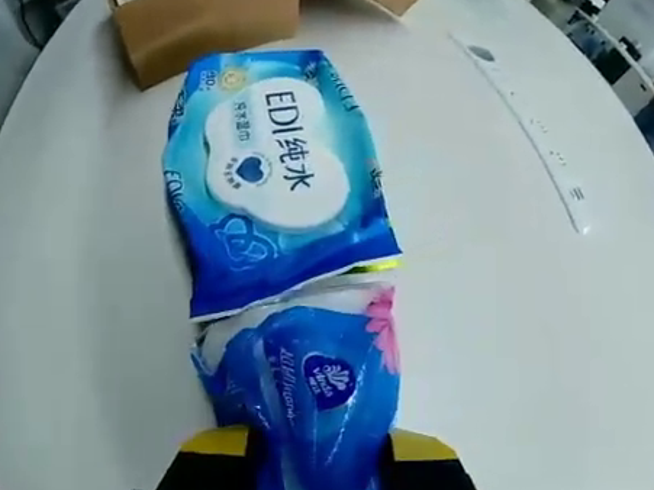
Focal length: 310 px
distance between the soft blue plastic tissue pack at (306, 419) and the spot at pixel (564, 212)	11.3 inches.
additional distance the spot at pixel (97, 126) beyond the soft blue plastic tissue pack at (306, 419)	4.4 inches.
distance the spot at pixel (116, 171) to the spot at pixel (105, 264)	2.8 inches.
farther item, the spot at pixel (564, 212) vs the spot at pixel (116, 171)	The spot at pixel (564, 212).
